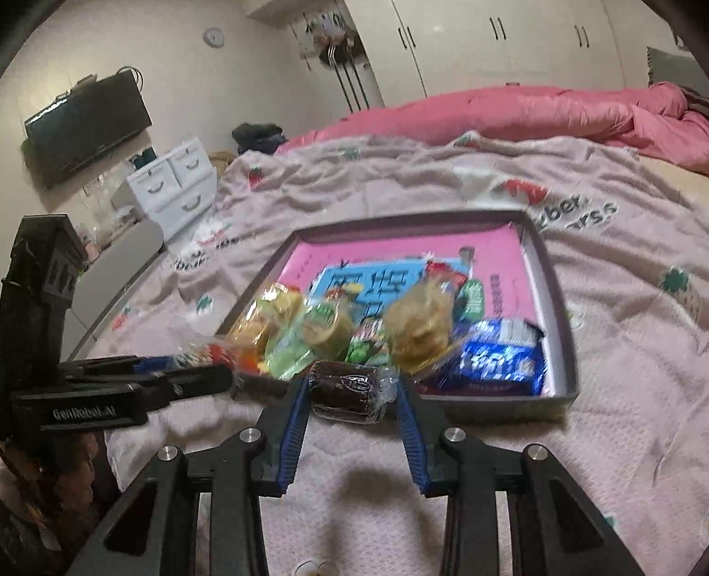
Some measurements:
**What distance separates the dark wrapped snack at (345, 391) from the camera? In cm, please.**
Close to 11.0cm.

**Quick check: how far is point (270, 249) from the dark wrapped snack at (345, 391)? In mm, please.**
About 337mm, straight-line.

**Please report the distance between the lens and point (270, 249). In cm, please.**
40.8cm, roughly.

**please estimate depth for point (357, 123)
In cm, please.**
Roughly 76.5cm from the viewpoint.

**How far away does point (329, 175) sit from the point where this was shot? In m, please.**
Roughly 0.562m from the viewpoint.

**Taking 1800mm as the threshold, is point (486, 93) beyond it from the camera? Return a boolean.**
False

